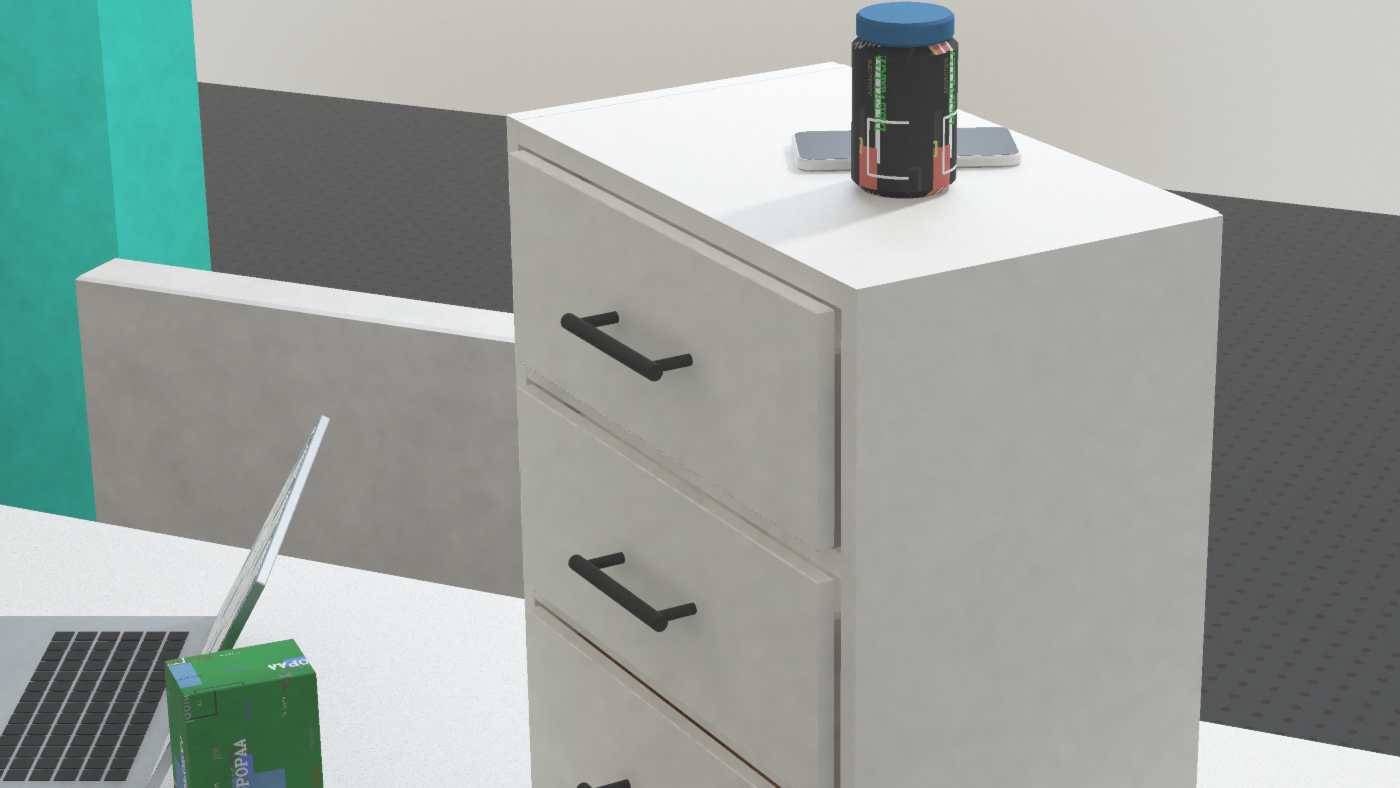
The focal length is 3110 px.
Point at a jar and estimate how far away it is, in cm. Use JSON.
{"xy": [904, 100], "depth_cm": 190.5}
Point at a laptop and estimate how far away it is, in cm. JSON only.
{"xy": [114, 674], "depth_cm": 249.4}
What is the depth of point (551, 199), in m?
2.066
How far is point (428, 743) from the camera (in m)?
2.401
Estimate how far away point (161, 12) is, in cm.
480.1
